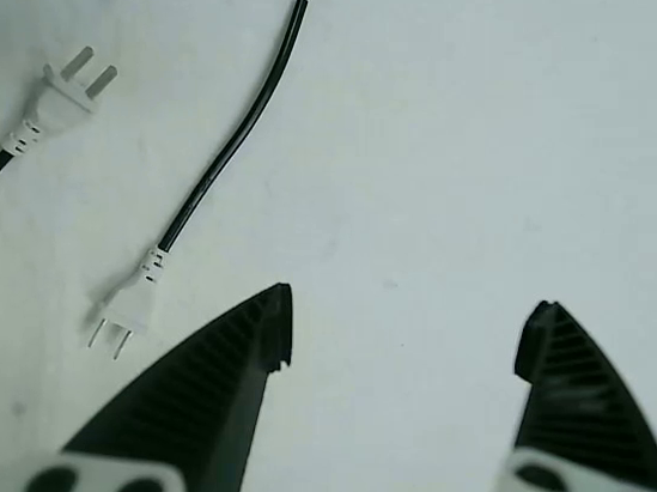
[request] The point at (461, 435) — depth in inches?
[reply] 13 inches
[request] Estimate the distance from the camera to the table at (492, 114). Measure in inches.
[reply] 12 inches
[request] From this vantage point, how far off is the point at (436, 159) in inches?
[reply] 11 inches
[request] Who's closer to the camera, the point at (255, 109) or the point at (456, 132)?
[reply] the point at (255, 109)
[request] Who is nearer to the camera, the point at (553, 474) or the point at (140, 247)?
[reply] the point at (553, 474)
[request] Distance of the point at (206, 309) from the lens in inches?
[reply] 10 inches
